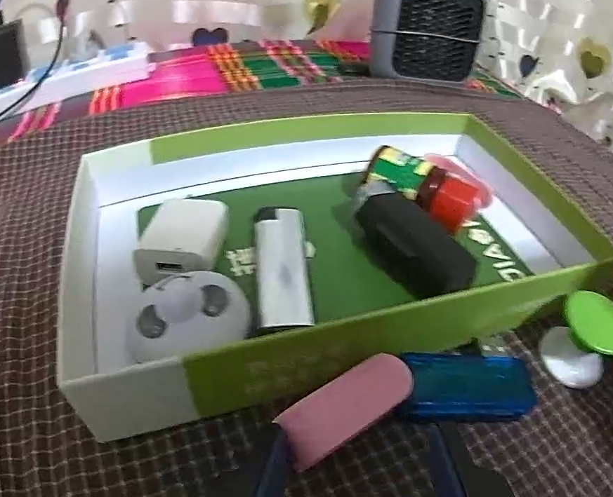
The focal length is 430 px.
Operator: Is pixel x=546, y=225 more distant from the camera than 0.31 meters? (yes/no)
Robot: No.
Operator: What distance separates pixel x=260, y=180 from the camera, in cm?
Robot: 24.5 centimeters.
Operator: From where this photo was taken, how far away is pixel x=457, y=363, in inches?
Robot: 5.8 inches.
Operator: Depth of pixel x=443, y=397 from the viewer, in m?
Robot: 0.137 meters.
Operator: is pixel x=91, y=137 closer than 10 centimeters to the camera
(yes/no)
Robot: No.
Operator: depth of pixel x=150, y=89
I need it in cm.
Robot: 37.1 centimeters.
